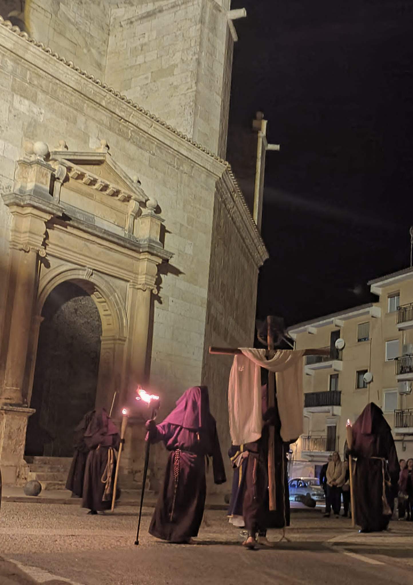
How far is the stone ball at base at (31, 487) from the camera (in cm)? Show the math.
Edge pixels: (23, 488), (41, 488)
Physical size ≈ 27.3 cm
Size in pixels = 41 - 23 = 18 px
Focal length ≈ 700 px
Depth = focal length × physical size / size in pixels = 700 × 27.3 / 18 = 1061.7 cm
